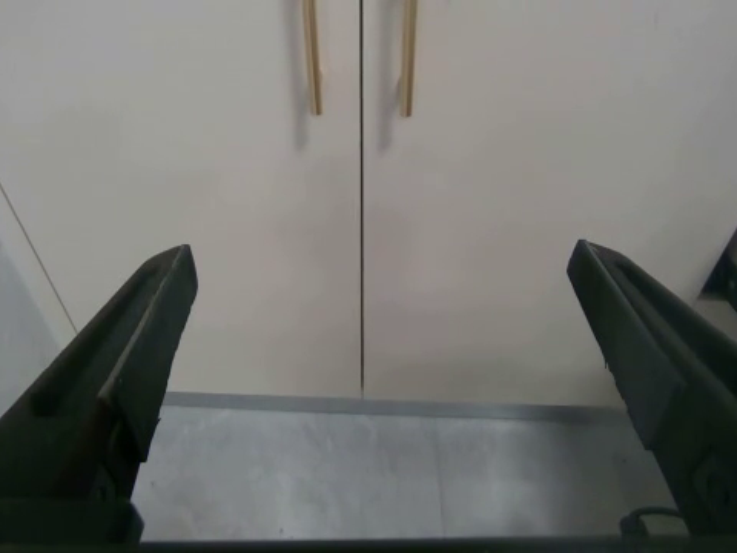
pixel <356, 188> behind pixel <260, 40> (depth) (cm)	10.0
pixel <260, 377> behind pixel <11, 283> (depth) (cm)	14.4
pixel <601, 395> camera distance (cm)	77.6
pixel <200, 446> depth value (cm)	85.8
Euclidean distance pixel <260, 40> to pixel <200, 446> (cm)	67.6
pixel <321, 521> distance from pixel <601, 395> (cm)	47.3
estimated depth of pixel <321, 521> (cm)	78.0
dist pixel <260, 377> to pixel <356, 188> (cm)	36.6
